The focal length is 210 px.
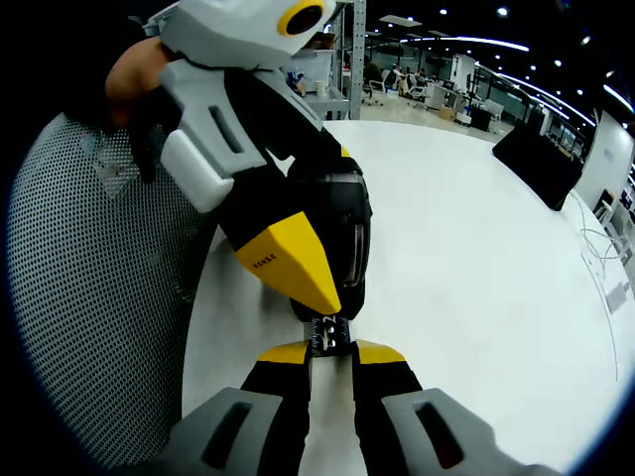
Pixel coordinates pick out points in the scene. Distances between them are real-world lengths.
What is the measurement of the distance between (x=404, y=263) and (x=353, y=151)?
0.702 feet

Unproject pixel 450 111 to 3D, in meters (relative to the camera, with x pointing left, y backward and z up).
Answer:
(-2.700, -3.269, 2.837)

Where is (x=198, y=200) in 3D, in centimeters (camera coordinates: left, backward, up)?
(4.6, -6.6, 1.6)

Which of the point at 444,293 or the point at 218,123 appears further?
the point at 444,293

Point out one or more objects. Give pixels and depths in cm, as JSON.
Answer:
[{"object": "case", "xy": [343, 232], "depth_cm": 9.9}]

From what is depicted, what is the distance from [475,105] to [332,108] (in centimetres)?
476.3

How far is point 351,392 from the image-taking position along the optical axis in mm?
104

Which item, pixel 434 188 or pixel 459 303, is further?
pixel 434 188

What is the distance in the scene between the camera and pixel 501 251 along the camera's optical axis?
174 mm

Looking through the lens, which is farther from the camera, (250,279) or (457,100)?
(457,100)

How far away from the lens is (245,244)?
0.080 metres

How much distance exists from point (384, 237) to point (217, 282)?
150 mm

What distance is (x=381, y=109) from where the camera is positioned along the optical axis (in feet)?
10.494

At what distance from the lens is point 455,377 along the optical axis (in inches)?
4.02

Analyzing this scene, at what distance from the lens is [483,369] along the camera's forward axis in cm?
10.1

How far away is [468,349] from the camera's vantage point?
0.114 metres

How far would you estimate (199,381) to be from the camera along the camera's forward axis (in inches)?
3.98

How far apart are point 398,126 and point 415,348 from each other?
0.467m
